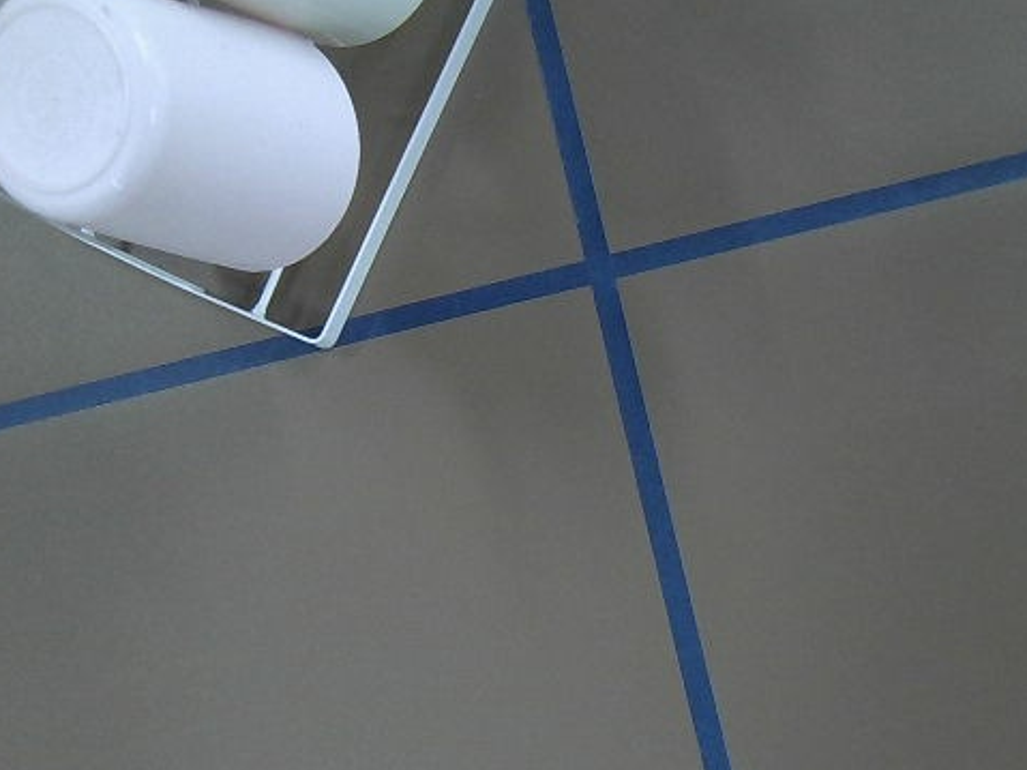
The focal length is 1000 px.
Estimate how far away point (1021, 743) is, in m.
0.373
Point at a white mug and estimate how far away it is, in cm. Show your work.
Position in the image: (172, 127)
Edge pixels: (134, 241), (192, 8)
Span in the image = √((192 − 134)² + (241 − 8)²) = 240 px
Physical span ≈ 6.1 cm
Distance from the camera = focal length × physical span / span in the image = 1000 × 6.1 / 240 = 25.4 cm
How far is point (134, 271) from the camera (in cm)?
40.3
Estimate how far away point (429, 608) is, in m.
0.390
